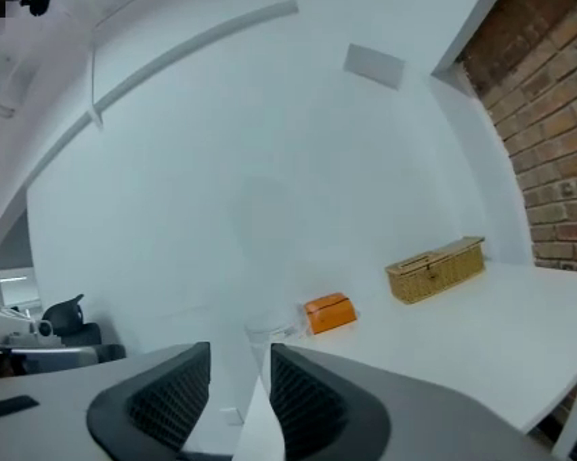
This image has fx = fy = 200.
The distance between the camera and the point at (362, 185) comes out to 72 cm.
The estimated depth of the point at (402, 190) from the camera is 71 cm.
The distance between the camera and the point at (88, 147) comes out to 75 cm.
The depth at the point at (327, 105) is 73 cm.
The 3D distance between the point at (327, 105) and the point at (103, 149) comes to 109 cm.
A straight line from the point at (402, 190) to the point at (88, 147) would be 153 cm long.
